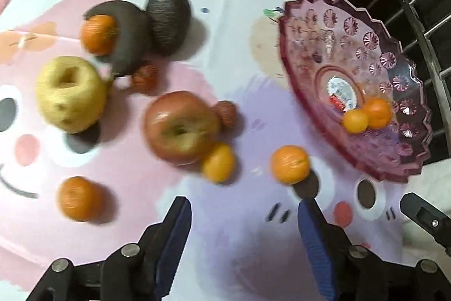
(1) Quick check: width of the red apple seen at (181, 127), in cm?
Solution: I'd say 6.4 centimetres.
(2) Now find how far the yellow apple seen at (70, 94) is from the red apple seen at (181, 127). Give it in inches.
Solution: Somewhere around 3.9 inches.
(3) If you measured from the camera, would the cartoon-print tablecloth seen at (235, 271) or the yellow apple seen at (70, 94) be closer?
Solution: The yellow apple, it seems.
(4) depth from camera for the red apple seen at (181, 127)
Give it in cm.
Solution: I'd say 19.5 centimetres.
